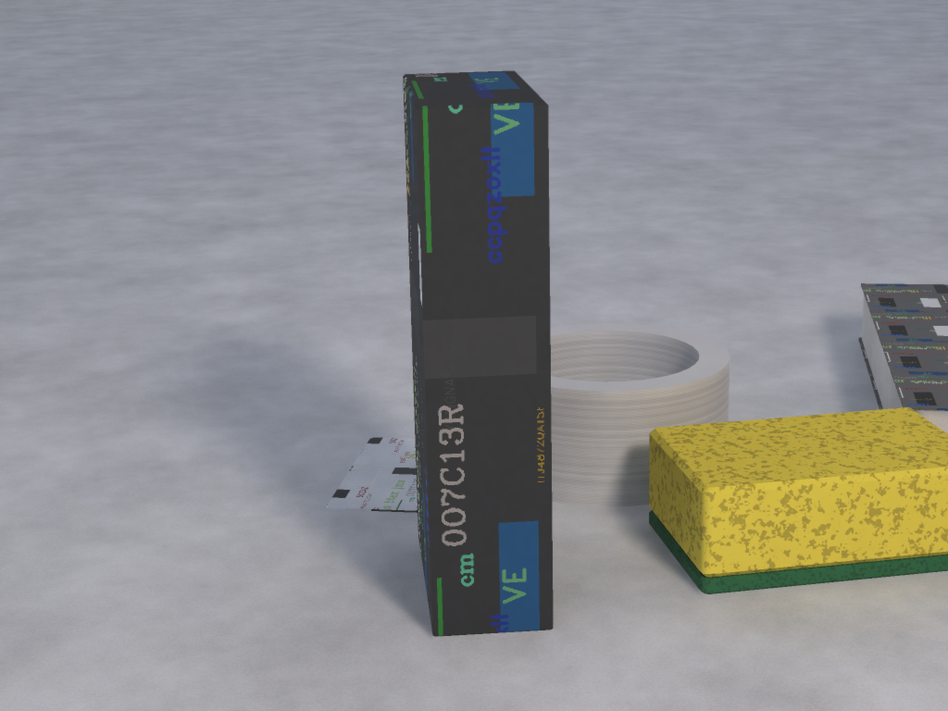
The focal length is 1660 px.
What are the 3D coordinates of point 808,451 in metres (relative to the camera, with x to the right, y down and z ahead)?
(0.121, 0.035, 0.598)

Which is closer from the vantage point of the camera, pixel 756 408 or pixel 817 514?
pixel 817 514

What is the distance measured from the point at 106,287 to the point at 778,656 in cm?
61.4

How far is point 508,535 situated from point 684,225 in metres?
0.663

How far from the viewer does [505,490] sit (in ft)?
1.754

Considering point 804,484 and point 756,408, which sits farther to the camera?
point 756,408

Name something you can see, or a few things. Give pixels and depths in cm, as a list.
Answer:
- box [480, 348]: 52.1 cm

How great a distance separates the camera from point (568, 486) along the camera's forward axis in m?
0.658

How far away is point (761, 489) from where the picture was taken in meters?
0.567

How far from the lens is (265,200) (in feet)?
4.252

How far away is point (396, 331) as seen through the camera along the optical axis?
91.4cm

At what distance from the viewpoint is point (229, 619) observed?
564 millimetres

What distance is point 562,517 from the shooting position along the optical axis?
2.119 feet

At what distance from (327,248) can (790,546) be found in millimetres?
604

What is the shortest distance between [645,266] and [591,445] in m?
0.418

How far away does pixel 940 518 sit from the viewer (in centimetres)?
58.2

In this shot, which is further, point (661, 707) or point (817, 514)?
point (817, 514)

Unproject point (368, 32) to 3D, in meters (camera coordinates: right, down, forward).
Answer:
(-0.169, -0.518, 2.660)
